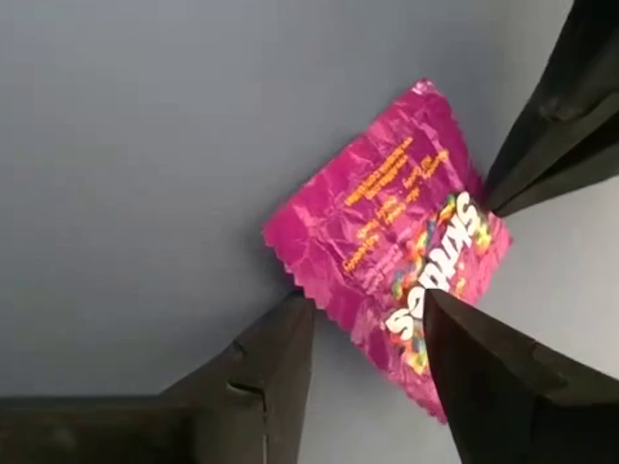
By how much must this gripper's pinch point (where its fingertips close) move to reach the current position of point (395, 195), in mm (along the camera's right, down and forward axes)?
(8, -29, 4)

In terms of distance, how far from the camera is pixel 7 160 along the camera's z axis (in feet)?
0.244

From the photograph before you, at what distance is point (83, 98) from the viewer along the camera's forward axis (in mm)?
80

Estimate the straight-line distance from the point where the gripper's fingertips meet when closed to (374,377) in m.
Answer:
0.023

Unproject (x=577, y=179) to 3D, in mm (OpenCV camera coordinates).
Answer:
(81, -16, 121)

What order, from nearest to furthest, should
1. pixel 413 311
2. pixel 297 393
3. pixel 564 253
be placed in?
1. pixel 297 393
2. pixel 413 311
3. pixel 564 253

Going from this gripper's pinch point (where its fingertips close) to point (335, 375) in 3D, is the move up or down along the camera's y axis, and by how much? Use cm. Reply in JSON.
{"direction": "down", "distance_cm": 1.9}

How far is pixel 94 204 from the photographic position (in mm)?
81

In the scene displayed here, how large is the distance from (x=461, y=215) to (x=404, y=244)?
1.06 inches

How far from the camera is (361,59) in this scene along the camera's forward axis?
11.3 centimetres

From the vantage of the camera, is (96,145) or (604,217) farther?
(604,217)

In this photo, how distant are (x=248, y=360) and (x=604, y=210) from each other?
0.188 metres

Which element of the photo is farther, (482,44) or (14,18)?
(482,44)

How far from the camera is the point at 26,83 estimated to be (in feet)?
0.248

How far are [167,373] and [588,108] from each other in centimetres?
12.5

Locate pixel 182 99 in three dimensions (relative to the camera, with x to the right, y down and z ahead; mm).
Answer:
(-27, -28, 89)

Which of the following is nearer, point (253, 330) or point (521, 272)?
point (253, 330)

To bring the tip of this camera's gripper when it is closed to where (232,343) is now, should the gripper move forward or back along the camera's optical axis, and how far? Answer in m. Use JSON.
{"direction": "back", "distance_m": 0.034}

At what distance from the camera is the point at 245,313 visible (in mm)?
97

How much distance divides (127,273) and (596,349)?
19.7 cm

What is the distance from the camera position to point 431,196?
120 mm

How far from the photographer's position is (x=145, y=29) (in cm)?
8.6

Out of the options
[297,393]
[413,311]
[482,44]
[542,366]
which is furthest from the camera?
[482,44]

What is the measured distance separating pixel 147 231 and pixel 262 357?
1.46 inches

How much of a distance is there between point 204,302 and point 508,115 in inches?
4.86

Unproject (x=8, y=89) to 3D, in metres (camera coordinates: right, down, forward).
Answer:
(-0.053, -0.025, 0.074)

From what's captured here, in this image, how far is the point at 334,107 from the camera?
0.357ft
